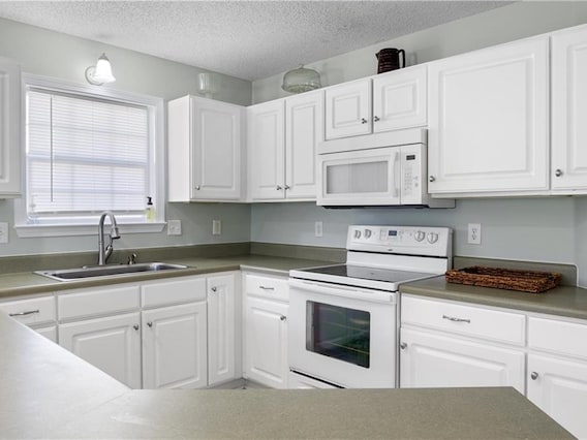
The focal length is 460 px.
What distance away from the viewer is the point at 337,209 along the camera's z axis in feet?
10.8

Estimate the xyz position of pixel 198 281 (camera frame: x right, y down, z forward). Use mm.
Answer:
(-593, 386, 2910)

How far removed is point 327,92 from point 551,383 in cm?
205

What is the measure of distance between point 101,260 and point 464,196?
2242mm

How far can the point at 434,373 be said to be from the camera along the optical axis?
216cm

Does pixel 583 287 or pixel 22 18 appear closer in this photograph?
pixel 583 287

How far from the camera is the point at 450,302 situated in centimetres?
211

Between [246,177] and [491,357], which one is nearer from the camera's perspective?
[491,357]

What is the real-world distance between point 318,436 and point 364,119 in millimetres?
2345

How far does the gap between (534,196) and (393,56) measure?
1166 millimetres

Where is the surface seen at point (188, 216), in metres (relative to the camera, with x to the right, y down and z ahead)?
(-0.81, -0.03, 3.57)

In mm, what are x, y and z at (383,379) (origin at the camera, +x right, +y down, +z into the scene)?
(452, 797, 2305)

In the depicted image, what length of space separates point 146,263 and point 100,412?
8.51 ft

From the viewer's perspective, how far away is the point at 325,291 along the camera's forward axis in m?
2.55

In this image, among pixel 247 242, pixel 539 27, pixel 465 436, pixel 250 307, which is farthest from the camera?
pixel 247 242

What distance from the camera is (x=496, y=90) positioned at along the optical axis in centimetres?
224

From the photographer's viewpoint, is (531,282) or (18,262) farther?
(18,262)

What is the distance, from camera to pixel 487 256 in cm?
263

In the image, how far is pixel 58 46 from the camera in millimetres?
2890

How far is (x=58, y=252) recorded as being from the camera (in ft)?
9.53

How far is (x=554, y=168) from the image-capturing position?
2.07 meters

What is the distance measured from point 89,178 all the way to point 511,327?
266 centimetres

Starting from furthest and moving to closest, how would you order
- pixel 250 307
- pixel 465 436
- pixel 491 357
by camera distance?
pixel 250 307 > pixel 491 357 > pixel 465 436
